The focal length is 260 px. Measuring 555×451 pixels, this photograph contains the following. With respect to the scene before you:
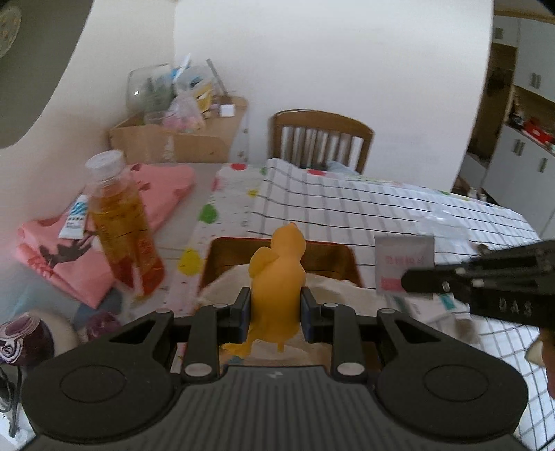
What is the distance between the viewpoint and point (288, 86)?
1069mm

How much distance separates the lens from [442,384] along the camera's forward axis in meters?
0.045

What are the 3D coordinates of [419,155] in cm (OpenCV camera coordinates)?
(81.3, -42.4, 126.2)

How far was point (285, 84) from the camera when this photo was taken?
1062mm

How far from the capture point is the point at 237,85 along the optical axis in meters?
1.060

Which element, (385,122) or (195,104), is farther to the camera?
(385,122)

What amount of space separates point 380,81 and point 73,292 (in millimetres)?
1355

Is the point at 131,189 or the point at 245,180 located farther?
the point at 245,180

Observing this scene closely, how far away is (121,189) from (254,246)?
179mm

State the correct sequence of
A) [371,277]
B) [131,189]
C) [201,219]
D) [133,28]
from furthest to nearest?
[133,28] > [201,219] > [371,277] > [131,189]

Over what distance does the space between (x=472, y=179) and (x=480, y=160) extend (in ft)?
0.891

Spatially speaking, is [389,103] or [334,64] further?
[389,103]

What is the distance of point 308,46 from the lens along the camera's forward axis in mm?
945

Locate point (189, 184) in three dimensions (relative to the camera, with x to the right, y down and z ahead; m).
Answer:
(-0.180, -0.097, 0.517)

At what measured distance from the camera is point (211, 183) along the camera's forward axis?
0.554 meters

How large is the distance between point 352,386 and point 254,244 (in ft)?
0.938

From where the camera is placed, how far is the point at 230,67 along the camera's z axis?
1.002m

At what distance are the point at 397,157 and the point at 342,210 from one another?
3.299 ft

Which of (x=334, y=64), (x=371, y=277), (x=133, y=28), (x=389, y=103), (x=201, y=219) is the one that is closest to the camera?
(x=371, y=277)

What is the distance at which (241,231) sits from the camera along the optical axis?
43.6cm

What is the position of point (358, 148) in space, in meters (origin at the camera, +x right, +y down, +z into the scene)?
(0.397, -0.392, 1.156)

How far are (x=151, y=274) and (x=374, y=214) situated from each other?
428mm

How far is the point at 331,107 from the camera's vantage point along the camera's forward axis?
3.693ft
